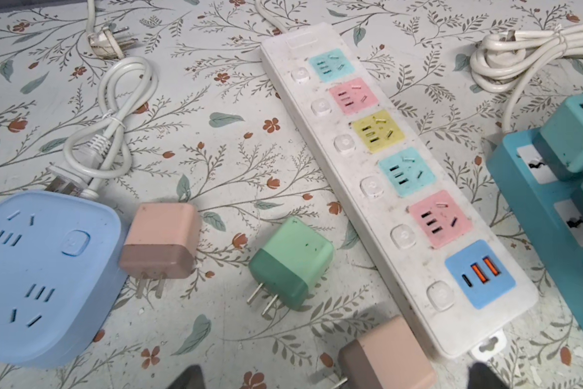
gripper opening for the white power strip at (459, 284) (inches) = 3.1
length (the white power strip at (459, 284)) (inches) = 12.3
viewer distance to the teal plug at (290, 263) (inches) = 8.7
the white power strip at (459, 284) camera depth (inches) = 8.4
